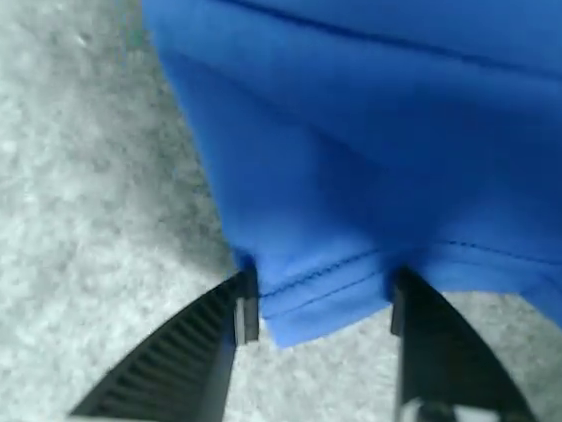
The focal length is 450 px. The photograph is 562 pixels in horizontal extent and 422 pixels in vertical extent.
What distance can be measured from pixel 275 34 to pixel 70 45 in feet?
0.152

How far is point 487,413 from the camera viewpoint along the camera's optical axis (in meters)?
0.075

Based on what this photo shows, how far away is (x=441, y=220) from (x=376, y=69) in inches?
1.67

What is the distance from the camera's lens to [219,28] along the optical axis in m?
0.094

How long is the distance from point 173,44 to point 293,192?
4.3 centimetres

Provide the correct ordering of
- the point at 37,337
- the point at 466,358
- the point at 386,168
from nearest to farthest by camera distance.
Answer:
the point at 466,358 < the point at 386,168 < the point at 37,337

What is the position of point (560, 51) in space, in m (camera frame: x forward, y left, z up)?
(0.097, -0.060, 0.034)

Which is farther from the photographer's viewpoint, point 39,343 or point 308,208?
point 39,343

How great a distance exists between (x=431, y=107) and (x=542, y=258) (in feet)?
0.175

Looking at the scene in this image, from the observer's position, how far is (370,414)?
0.481 ft

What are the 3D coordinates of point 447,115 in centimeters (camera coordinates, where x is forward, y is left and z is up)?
(10.2, -3.8, 2.2)

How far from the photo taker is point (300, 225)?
11.4 cm

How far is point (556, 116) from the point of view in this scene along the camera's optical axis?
0.101 meters

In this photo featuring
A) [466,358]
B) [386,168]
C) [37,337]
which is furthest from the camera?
[37,337]

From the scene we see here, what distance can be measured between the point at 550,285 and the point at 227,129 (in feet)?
0.314

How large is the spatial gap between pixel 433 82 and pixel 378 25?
17mm

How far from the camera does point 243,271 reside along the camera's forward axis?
117 millimetres

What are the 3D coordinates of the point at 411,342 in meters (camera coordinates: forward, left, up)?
(0.095, -0.027, -0.028)

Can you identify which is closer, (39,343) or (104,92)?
(104,92)

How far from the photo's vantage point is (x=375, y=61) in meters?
0.097

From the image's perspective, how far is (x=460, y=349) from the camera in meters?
0.091

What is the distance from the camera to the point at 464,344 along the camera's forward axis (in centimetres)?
9.2
